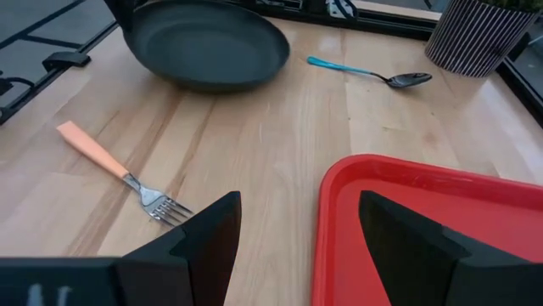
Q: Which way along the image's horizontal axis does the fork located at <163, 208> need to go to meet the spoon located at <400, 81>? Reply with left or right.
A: right
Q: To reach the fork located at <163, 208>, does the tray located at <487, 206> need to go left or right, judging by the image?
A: left
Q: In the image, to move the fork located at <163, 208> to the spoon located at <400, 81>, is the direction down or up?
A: up
